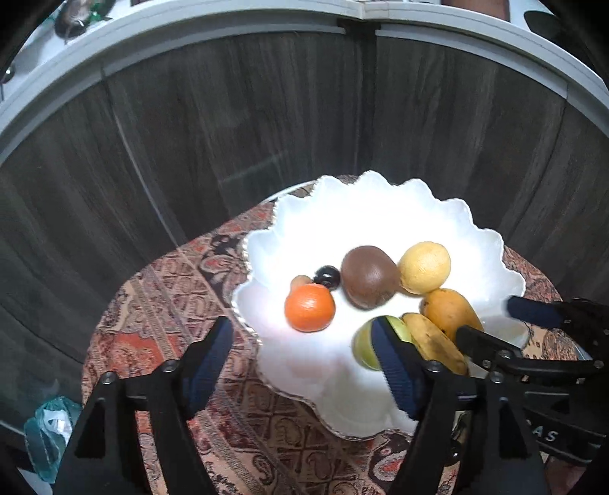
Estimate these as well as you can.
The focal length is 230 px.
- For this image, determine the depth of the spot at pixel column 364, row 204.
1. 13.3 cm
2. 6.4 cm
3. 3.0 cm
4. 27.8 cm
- 4
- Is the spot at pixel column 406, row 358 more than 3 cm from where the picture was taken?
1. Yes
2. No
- 1
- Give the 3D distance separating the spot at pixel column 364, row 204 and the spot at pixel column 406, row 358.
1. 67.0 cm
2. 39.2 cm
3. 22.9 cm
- 3
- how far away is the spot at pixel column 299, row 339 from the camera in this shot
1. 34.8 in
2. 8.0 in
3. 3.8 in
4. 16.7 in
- 2
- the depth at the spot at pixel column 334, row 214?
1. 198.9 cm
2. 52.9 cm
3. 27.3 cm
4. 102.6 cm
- 3
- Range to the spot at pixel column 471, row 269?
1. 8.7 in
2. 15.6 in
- 1
